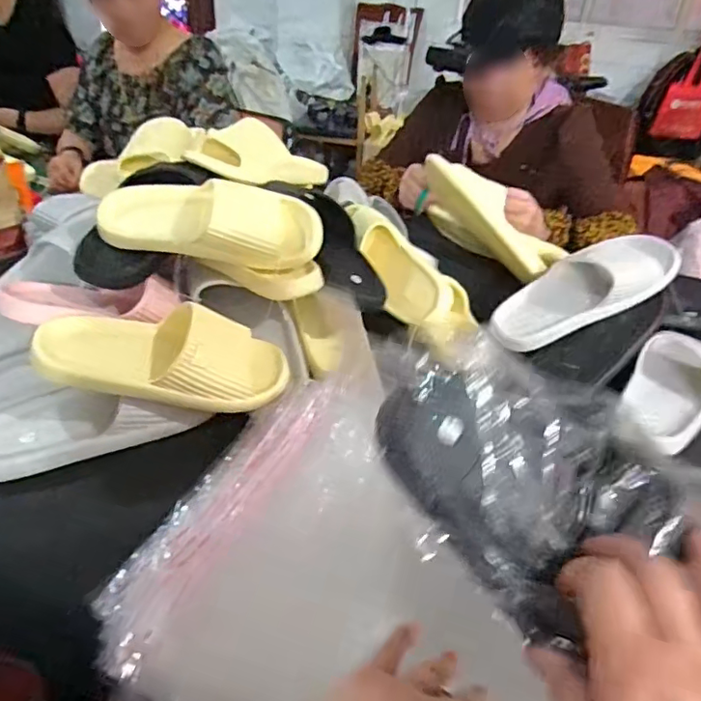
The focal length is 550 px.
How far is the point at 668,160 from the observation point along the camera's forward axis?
2.402 m

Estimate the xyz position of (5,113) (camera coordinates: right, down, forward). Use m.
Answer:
(-0.999, -0.686, 1.592)

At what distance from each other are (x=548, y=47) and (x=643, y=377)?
636 millimetres

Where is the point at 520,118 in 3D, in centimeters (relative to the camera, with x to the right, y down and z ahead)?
(33.2, -45.3, 107.3)

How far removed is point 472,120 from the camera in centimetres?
111.8

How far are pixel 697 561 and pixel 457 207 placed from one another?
0.687m

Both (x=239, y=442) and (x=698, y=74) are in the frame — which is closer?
(x=239, y=442)

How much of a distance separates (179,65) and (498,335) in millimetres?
1137

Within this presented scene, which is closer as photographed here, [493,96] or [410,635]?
[410,635]

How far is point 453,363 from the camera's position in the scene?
697 mm

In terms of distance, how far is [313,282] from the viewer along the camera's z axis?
658 mm

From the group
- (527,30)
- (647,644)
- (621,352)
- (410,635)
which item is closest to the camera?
(647,644)

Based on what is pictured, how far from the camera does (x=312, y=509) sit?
479 mm

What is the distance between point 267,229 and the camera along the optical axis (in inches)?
24.78

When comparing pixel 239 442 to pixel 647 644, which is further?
pixel 239 442

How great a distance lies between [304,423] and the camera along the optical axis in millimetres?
552

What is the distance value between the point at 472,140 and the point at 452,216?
0.316 m

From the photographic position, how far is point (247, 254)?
62.1 cm

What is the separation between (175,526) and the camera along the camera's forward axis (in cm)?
46.7

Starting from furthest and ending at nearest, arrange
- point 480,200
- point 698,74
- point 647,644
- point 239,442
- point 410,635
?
point 698,74 > point 480,200 > point 239,442 > point 410,635 > point 647,644

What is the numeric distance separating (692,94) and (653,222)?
1349mm

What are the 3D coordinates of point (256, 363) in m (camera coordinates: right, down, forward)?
(-0.105, 0.014, 0.611)

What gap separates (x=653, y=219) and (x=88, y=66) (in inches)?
60.71
